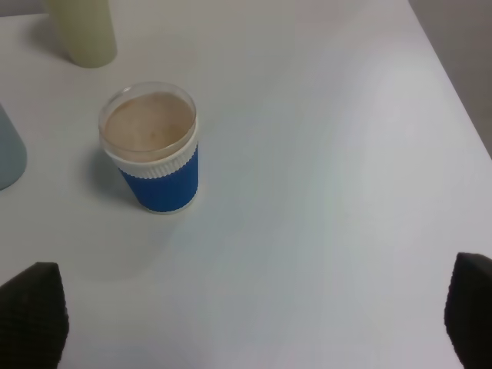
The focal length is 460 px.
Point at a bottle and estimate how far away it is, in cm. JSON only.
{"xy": [82, 21], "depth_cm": 46.6}
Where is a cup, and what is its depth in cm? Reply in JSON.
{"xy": [161, 176], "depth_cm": 34.5}
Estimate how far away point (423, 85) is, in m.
0.495
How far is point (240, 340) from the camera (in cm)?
33.2
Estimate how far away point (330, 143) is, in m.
0.447
